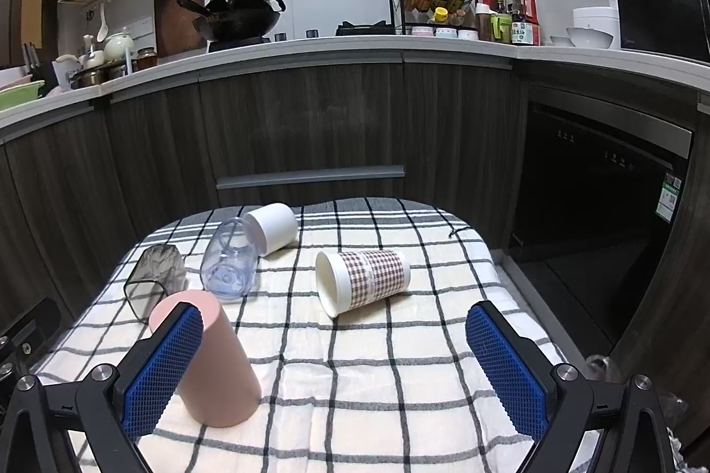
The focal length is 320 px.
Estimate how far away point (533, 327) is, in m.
0.29
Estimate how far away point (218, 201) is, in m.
0.99
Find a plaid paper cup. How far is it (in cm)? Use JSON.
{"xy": [363, 275], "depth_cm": 32.5}
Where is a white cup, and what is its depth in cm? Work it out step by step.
Location: (271, 226)
Opposite edges: (260, 207), (281, 248)
Span in pixels = sqrt((281 - 260)^2 + (248 - 207)^2) = 46 px
Real span: about 6.6 cm
Depth = focal length * real span / span in pixels = 320 * 6.6 / 46 = 45.9 cm
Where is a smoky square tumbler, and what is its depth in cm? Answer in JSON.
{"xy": [154, 280], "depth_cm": 31.8}
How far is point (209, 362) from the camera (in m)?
0.19
